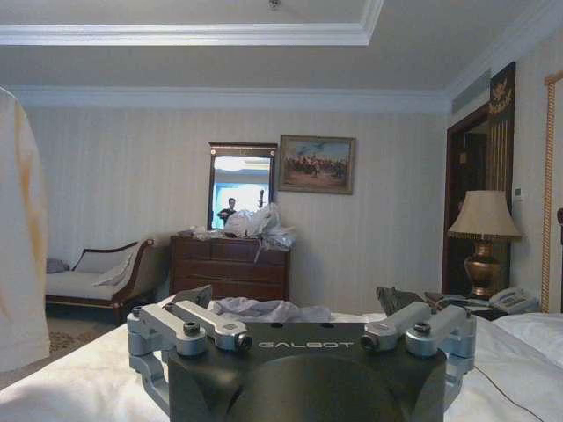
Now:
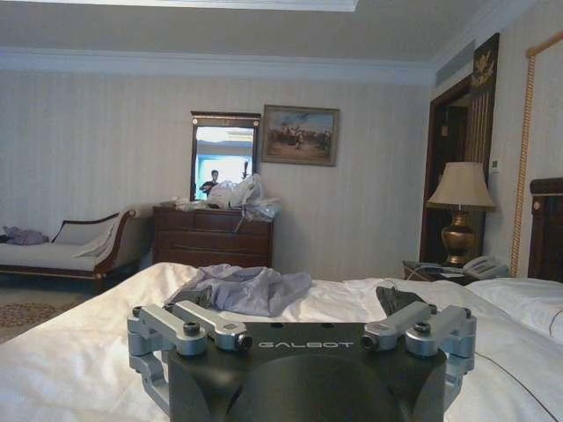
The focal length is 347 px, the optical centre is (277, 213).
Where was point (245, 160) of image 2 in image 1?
[262, 188]
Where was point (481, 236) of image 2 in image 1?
[507, 267]
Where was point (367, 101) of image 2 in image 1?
[383, 130]
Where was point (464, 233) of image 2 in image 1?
[489, 263]
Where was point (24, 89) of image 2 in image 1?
[53, 123]
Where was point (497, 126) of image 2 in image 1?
[518, 153]
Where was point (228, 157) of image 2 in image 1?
[245, 185]
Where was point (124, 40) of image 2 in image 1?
[147, 77]
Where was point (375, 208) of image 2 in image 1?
[393, 237]
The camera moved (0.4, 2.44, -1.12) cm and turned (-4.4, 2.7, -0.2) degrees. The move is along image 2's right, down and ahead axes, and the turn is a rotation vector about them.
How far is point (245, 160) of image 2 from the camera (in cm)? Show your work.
Match in image 1: (262, 188)
Lens distortion: small
Without the rotation = (262, 188) rotated by (4.4, -2.7, 0.2) degrees = (245, 161)
Shift in y = 161 - 160 = 1 px, too small to triangulate
Depth by eye ≈ 368.1 cm
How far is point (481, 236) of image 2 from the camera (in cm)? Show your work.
Match in image 1: (507, 267)
Lens distortion: small
Without the rotation = (507, 267) rotated by (4.4, -2.7, 0.2) degrees = (482, 240)
Shift in y = 240 - 236 = 4 px, too small to triangulate
Depth by eye ≈ 247.7 cm
